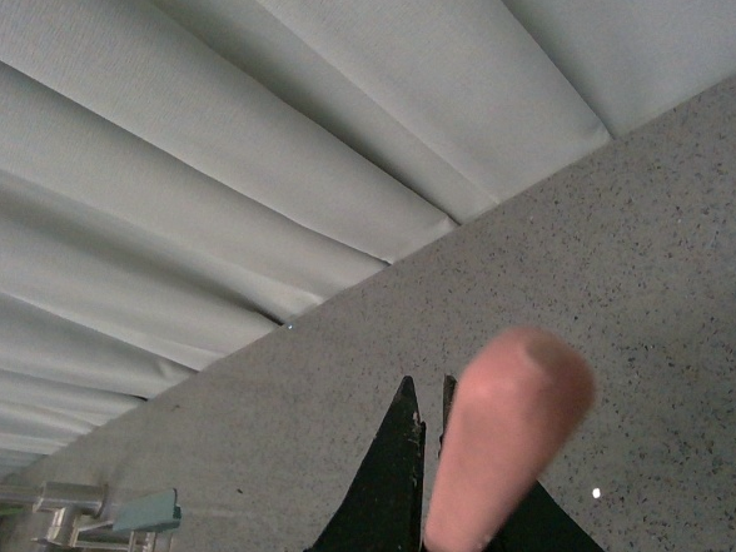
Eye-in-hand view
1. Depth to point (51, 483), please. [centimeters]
The range from the camera to point (51, 483) is 76.5 cm.
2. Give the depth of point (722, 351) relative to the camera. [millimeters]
From the viewpoint of this photo, point (722, 351) is 258 mm away.
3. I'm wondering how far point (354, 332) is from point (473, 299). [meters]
From point (473, 299) to point (354, 332) it is 0.140 m.
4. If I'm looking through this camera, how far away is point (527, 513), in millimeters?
The distance from the camera to point (527, 513) is 63 mm.
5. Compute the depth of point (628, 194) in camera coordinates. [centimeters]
The distance from the camera to point (628, 194) is 33.1 cm.
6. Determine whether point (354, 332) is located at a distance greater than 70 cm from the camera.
No
